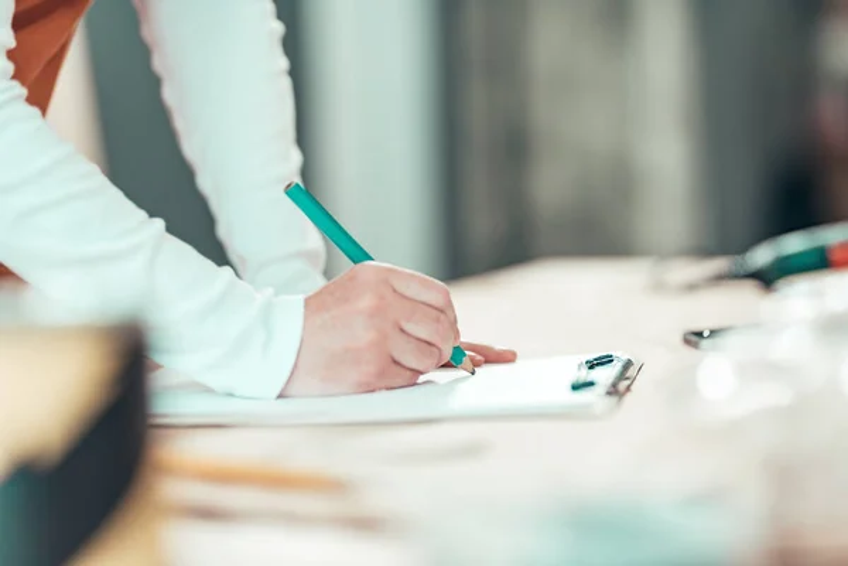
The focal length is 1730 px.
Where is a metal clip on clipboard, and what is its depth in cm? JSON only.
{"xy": [607, 375], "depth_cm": 97.4}
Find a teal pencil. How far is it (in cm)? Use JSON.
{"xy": [349, 246], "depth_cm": 112.2}
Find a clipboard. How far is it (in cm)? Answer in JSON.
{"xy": [417, 399], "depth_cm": 97.6}
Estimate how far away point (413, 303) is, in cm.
106.9
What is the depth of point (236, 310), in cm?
102.3
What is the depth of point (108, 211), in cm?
101.6
